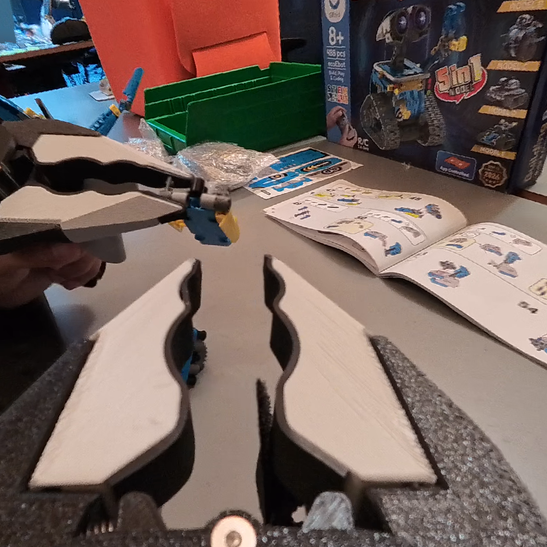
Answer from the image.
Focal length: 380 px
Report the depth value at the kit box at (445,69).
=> 46.1 centimeters
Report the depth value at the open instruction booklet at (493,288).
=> 31.3 centimeters
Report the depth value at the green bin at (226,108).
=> 58.1 centimeters
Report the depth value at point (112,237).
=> 21.6 centimeters
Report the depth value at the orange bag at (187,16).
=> 68.8 centimeters
